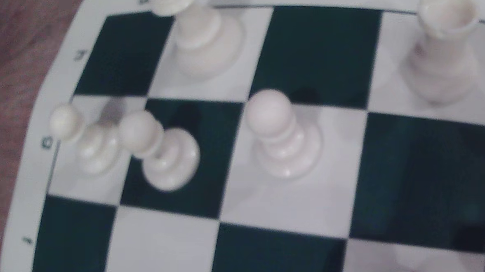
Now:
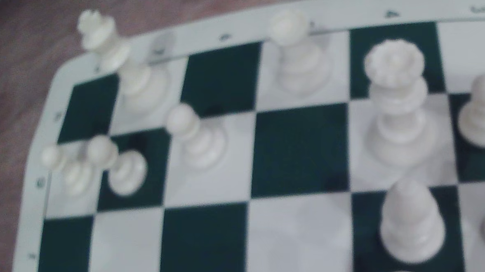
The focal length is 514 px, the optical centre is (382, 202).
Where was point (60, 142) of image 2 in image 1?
[78, 92]
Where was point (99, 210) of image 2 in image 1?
[124, 201]
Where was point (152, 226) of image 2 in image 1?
[200, 243]
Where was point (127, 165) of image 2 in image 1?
[173, 151]
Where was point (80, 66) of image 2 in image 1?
out of view
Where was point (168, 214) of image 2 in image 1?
[225, 230]
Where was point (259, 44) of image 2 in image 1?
[378, 13]
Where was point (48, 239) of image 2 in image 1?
[50, 223]
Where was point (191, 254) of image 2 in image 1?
out of view
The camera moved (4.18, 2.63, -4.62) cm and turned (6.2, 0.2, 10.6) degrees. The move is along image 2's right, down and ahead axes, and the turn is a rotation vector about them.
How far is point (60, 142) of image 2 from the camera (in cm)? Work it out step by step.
Same point in image 1: (78, 92)
Lens distortion: too large to triangulate
Depth ≈ 20.1 cm
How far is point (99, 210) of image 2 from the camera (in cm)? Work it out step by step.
Same point in image 1: (124, 201)
Lens distortion: too large to triangulate
Depth ≈ 18.5 cm
